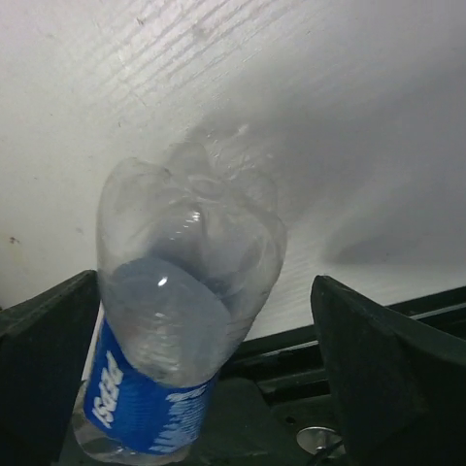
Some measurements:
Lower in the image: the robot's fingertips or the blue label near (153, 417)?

the blue label near (153, 417)

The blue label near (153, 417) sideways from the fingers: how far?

left by 2.0 cm

